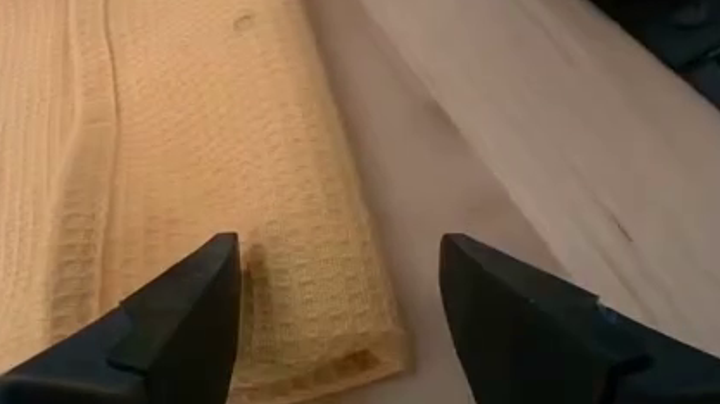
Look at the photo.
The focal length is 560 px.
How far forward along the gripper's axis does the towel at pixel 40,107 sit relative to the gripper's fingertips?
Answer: 0.078 m
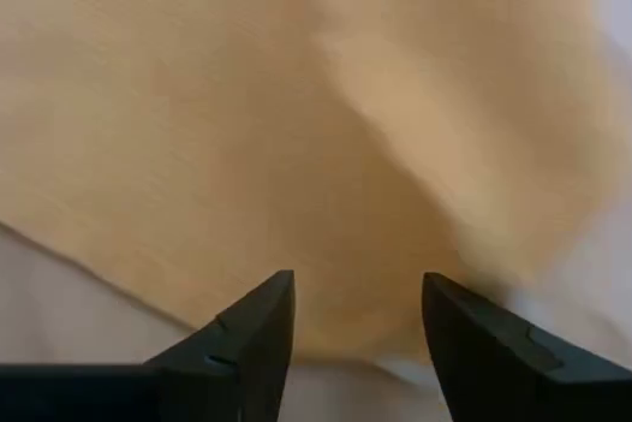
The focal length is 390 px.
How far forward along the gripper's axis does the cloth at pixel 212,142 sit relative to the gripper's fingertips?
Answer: 0.050 m
